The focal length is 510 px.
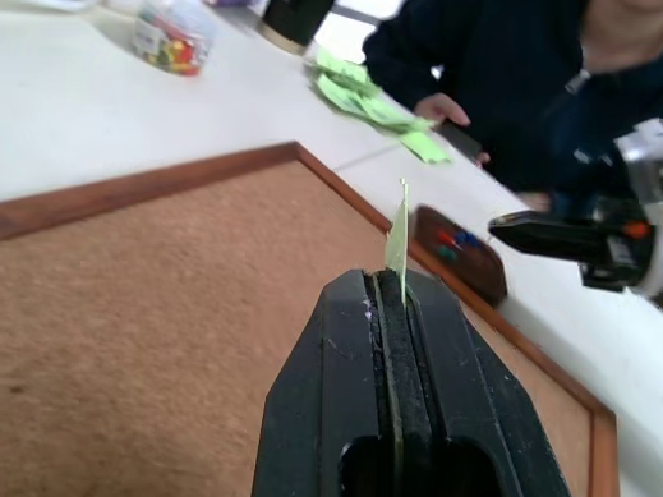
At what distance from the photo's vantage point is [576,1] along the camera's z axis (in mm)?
768

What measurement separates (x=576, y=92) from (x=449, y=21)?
23.3 centimetres

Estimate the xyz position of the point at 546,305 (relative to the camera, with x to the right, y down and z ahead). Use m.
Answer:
(0.191, 0.051, 0.450)

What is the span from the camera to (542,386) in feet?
1.066

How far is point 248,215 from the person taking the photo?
0.288m

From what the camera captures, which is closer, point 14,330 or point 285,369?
point 285,369

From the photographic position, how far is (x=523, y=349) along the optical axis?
34.3 centimetres

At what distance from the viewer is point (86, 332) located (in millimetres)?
179

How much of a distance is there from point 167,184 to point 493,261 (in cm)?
28.2

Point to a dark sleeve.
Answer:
(415, 51)

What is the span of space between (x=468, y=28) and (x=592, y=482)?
0.729m

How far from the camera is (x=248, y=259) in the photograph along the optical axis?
0.845 feet

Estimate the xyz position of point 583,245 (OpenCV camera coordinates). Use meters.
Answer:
(0.170, -0.002, 0.341)

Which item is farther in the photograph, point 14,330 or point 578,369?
point 578,369

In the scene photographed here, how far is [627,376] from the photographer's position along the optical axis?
0.435m

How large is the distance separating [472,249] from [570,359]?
4.53 inches

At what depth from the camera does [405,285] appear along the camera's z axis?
8.2 cm
